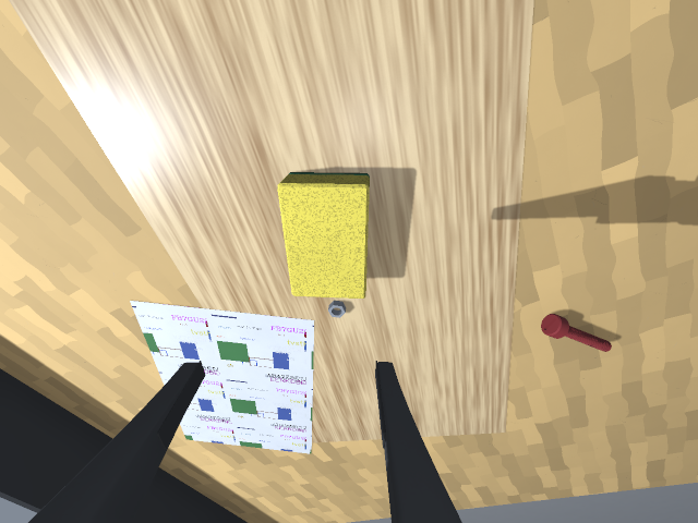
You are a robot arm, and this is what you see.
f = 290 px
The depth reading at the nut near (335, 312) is 308 mm.
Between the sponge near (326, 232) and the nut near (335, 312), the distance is 113 mm.
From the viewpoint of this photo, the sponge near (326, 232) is 226 mm away.
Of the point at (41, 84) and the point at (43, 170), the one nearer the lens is the point at (41, 84).
